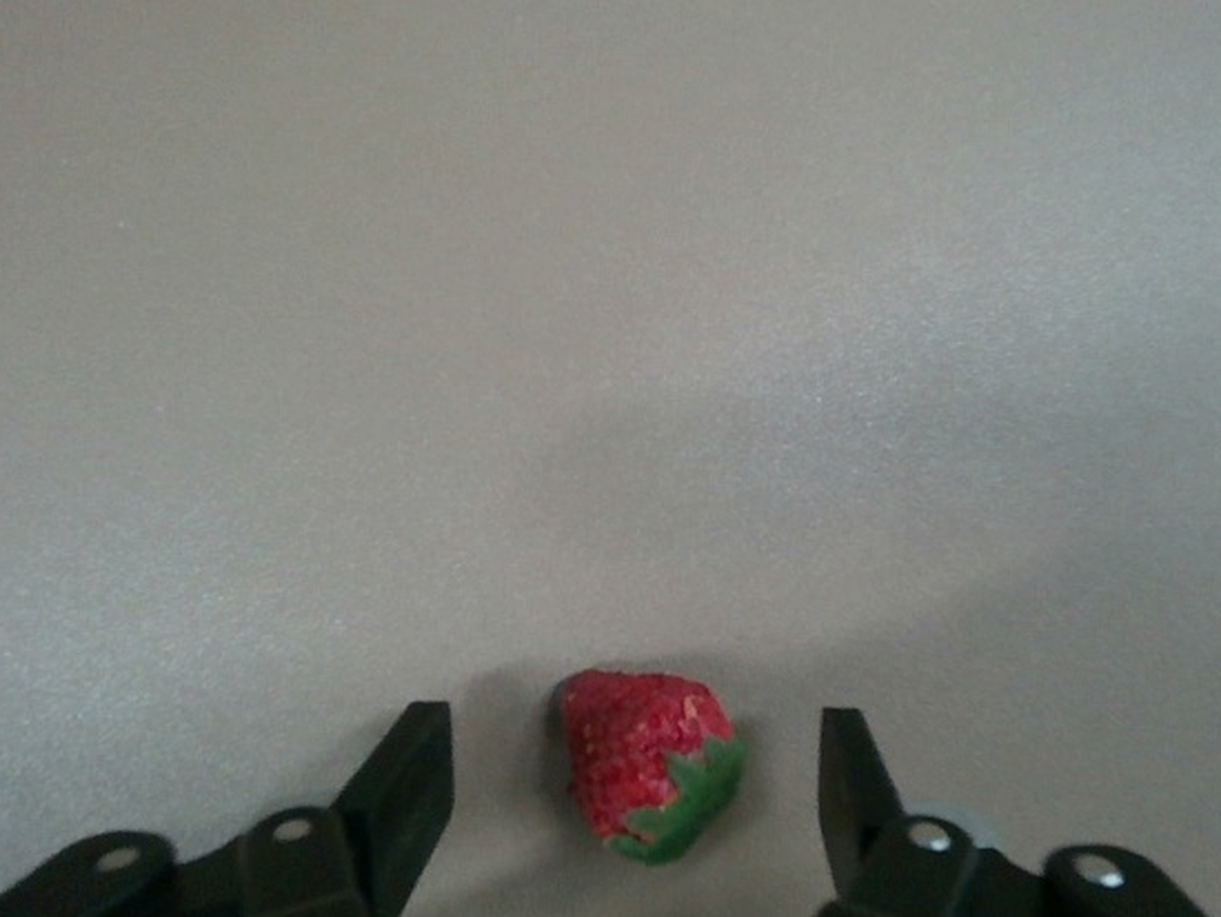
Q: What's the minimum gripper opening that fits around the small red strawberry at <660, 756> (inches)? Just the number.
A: 1.2
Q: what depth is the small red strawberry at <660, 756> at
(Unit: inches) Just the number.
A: 5.8
